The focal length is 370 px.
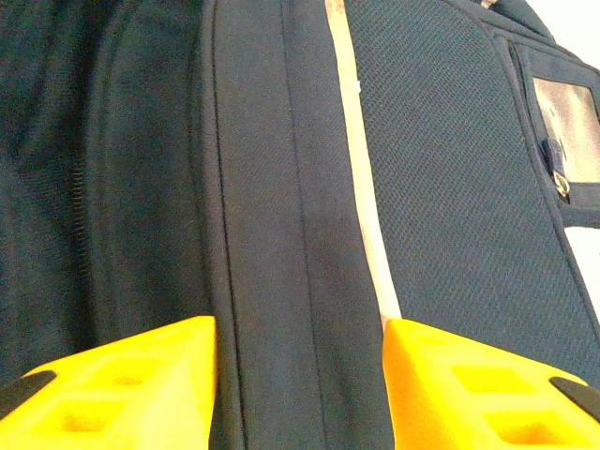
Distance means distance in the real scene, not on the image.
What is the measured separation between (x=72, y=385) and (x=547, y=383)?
81 mm

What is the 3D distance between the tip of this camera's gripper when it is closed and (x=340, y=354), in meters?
0.023

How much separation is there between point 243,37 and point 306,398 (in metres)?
0.112

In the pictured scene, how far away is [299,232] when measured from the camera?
114 millimetres

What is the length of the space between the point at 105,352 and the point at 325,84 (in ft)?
0.341

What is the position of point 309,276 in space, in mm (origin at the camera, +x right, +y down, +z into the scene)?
(3, 16, 114)

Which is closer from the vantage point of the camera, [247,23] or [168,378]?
[168,378]

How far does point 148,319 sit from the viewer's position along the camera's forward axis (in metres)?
0.116

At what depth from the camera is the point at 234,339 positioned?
0.094 metres

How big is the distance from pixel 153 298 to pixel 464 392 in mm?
94

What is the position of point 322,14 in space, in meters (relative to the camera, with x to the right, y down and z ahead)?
(0.009, -0.077, 0.134)

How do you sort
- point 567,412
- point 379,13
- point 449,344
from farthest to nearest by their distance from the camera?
point 379,13 → point 449,344 → point 567,412

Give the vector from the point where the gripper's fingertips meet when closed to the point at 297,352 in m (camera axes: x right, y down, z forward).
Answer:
(-0.001, 0.008, 0.011)

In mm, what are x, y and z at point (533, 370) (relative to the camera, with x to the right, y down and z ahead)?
(43, 27, 66)

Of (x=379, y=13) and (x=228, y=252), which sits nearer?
(x=228, y=252)

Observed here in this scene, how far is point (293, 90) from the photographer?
12.3 cm

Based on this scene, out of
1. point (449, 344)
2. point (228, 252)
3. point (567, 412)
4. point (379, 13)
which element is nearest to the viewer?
point (567, 412)

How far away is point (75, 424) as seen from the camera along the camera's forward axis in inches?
2.37

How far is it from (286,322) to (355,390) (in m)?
0.031

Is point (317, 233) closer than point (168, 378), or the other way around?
point (168, 378)

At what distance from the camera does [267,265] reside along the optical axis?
0.345 ft

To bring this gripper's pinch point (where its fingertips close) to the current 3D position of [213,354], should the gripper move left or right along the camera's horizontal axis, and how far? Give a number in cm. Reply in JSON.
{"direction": "left", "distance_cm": 2.2}

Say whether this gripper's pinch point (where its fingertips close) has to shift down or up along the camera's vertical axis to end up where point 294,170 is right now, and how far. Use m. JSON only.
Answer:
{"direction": "up", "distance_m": 0.047}

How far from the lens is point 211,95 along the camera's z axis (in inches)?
4.19

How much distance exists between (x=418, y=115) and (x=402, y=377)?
11.5cm

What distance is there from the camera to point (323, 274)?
11.5 centimetres

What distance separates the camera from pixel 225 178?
4.02 inches
